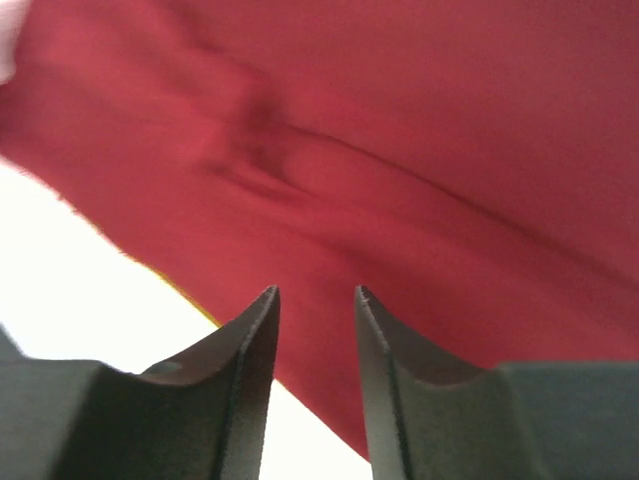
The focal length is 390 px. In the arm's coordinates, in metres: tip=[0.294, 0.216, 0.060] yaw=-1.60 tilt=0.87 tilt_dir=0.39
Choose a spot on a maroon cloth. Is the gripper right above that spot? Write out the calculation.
Maroon cloth: at (435, 154)
Going straight down, the gripper lands at: (357, 276)
Offset right in the picture ≈ 0.036 m
Offset up in the picture ≈ 0.055 m
Picture right, in the arm's axes = (cos(yaw), sin(yaw)) = (cos(-1.60), sin(-1.60)) = (-0.029, -1.000)
Picture up, in the arm's axes = (-sin(yaw), cos(yaw)) = (1.000, -0.029)
Move = offset right × picture right + offset up × picture up = 0.036 × (-0.029, -1.000) + 0.055 × (1.000, -0.029) = (0.054, -0.038) m
New position = tip + move = (0.294, 0.216) + (0.054, -0.038) = (0.348, 0.178) m
Distance to move = √(0.054² + (-0.038)²) = 0.066 m
Lined up (within 0.02 m)? 0.066 ≥ 0.02, so no
